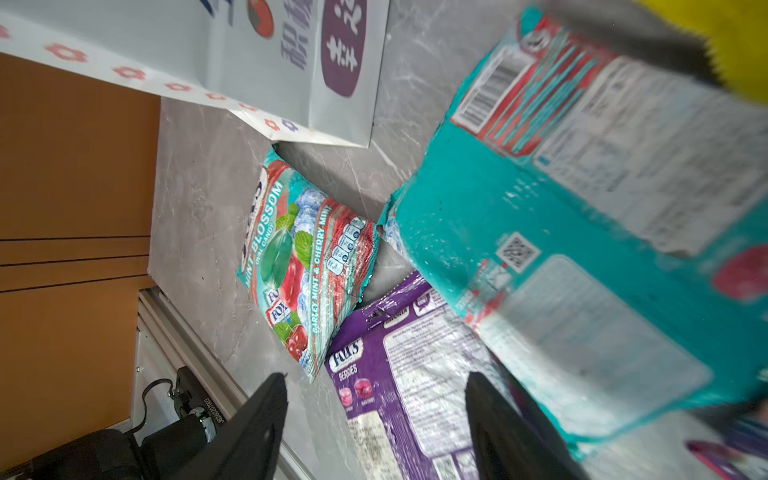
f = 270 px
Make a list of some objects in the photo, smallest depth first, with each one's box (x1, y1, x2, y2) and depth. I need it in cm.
1. teal candy bag: [380, 8, 768, 457]; 9.9 cm
2. white cardboard box: [0, 0, 389, 146]; 14.9 cm
3. purple candy bag: [326, 272, 508, 480]; 16.1 cm
4. teal candy bag: [237, 150, 379, 380]; 19.4 cm

